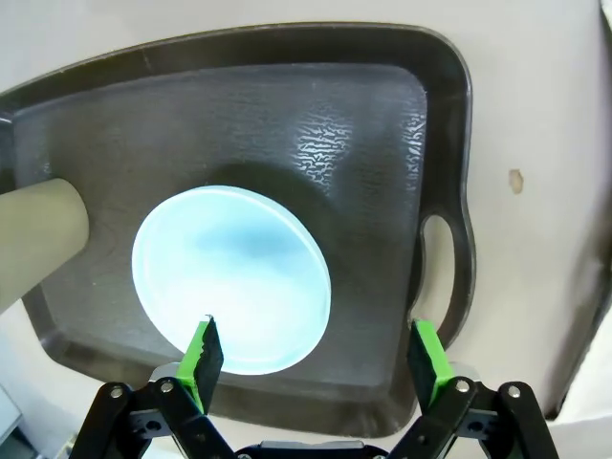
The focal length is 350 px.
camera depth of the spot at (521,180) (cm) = 19
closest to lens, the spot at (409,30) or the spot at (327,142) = spot at (409,30)
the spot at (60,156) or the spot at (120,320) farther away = spot at (120,320)
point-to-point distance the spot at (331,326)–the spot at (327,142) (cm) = 13
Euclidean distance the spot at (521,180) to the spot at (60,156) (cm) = 34
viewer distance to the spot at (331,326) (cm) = 24
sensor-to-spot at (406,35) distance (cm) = 15
